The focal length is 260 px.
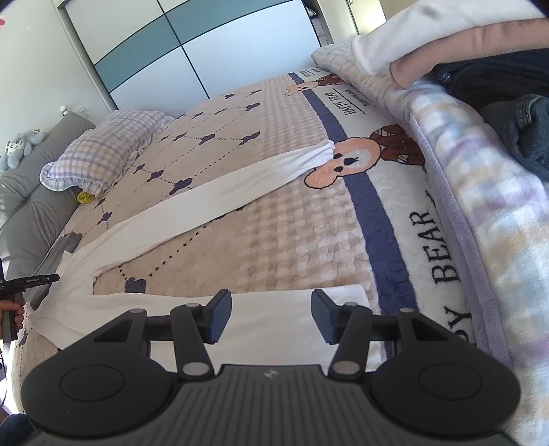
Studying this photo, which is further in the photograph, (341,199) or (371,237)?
(341,199)

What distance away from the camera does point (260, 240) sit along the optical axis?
329mm

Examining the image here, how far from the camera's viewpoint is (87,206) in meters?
0.90

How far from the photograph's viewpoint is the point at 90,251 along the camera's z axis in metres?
0.53

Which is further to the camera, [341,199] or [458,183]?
[341,199]

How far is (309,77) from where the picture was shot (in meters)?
0.90

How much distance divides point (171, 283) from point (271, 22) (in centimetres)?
177.8

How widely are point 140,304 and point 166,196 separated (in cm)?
30.3

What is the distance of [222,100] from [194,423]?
138.7 cm

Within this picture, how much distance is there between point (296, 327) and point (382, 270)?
9.9 centimetres

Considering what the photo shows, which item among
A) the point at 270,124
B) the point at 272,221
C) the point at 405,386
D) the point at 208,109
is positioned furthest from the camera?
the point at 208,109

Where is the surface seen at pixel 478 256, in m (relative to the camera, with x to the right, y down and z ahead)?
(0.143, 0.017, 0.132)

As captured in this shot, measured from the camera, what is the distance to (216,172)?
0.54 m

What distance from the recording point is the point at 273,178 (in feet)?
1.36

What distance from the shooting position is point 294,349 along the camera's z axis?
210mm

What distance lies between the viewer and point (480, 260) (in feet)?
0.42

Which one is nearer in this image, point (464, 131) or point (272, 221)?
point (464, 131)

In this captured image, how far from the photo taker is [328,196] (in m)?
0.34

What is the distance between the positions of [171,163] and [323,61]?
0.69 m

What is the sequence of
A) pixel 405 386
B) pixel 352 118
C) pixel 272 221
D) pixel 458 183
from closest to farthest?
pixel 405 386, pixel 458 183, pixel 272 221, pixel 352 118

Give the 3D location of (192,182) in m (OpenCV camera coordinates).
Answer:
(-0.178, -0.114, 0.555)

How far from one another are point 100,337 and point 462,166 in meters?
0.25

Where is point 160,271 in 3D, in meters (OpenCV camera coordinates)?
(-0.170, 0.060, 0.364)
